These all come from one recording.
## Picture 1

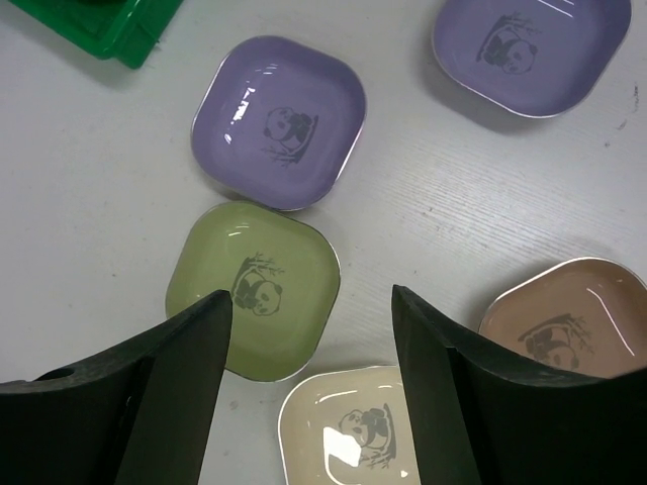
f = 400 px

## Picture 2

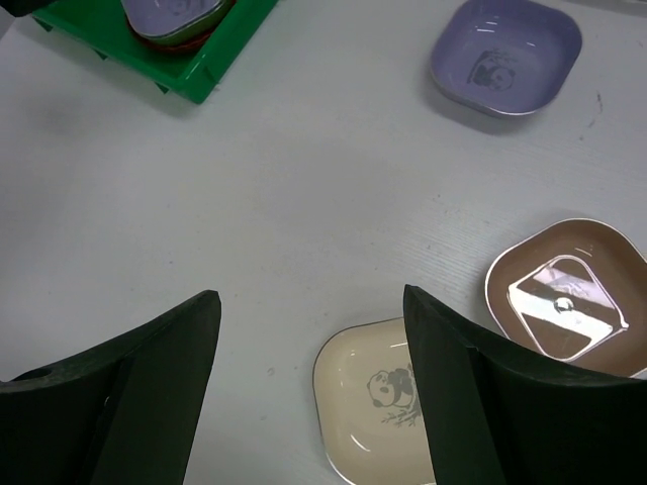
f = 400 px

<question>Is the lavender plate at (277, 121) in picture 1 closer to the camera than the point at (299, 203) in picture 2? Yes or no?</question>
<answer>yes</answer>
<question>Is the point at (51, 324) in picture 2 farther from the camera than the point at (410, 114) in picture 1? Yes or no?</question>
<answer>yes</answer>
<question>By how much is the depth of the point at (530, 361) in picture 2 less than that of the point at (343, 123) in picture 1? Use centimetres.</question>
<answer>29.8 cm</answer>
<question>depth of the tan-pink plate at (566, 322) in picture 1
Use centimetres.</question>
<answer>34.3 cm</answer>
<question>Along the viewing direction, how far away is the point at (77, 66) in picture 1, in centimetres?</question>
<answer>41.5 cm</answer>
